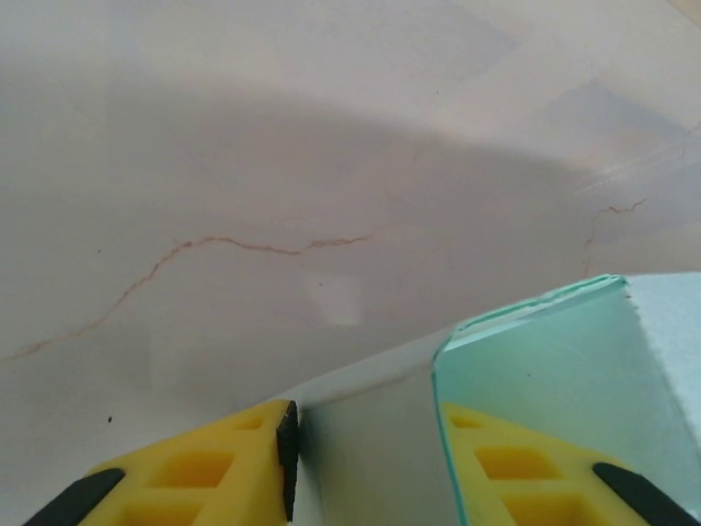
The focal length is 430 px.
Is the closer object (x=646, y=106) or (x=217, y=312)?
(x=217, y=312)

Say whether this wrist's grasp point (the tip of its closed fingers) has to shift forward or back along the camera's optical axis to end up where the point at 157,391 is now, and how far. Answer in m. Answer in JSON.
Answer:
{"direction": "forward", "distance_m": 0.031}

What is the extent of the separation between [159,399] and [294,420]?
5.7cm

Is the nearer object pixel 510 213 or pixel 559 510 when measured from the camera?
pixel 559 510

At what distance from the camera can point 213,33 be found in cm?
15.6

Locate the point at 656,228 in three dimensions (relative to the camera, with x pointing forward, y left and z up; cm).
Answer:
(29.4, -21.1, 2.3)

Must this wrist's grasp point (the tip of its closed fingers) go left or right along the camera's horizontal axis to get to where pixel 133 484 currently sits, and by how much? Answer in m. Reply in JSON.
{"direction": "left", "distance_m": 0.032}

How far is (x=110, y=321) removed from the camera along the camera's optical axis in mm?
122

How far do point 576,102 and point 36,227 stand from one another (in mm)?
295

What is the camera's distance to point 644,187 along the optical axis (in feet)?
0.976

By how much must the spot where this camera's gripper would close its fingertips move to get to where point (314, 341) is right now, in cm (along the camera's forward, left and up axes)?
(5.8, 1.4, 0.7)

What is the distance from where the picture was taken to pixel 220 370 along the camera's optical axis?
13.4 cm

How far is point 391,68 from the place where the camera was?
7.78 inches

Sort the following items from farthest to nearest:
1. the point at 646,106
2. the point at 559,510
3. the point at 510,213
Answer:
the point at 646,106
the point at 510,213
the point at 559,510

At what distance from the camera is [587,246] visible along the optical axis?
24.8 centimetres

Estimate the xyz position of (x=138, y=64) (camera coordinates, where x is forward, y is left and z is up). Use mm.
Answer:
(140, 70, 65)

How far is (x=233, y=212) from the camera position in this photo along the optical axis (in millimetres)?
147

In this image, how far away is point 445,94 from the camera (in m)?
0.212

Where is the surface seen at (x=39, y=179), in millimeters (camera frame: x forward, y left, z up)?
(120, 88, 23)

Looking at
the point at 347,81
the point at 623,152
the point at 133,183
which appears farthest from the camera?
the point at 623,152

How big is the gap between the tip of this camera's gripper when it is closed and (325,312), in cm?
6.6

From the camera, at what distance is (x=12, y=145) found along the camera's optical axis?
11.9cm

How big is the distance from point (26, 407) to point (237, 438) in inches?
2.89

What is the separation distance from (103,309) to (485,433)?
10.6 centimetres

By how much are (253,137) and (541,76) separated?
7.71 inches

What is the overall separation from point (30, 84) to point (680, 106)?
1.459 ft

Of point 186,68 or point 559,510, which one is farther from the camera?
point 186,68
